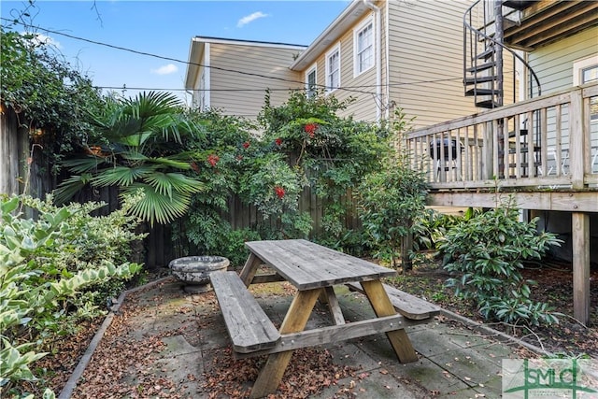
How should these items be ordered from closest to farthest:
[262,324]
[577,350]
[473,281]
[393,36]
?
[262,324] < [577,350] < [473,281] < [393,36]

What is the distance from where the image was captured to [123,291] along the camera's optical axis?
4.06 m

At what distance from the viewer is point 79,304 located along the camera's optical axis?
107 inches

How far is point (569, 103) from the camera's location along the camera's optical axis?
2953 millimetres

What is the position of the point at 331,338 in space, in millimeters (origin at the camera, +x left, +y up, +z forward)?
(-200, -865, 2119)

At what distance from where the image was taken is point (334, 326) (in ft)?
7.07

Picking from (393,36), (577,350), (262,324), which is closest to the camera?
(262,324)

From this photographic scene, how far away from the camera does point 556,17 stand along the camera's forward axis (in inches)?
200

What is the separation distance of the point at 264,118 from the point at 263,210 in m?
1.71

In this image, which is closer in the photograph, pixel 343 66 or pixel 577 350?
pixel 577 350

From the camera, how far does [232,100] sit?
1097 centimetres

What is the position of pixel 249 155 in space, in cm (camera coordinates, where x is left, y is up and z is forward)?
(76, 67, 516)

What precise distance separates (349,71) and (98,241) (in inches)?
295

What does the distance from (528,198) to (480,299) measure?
1107 millimetres

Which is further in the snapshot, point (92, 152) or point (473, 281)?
point (92, 152)

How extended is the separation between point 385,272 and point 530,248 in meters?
1.62

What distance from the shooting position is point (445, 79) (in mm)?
8273

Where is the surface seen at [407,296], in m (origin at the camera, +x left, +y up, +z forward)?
(-0.81, -0.73, 2.55)

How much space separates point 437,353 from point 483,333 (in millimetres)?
616

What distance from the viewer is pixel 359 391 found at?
2.02 meters

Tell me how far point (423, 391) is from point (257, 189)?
3361 mm

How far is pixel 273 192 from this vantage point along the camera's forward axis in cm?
480
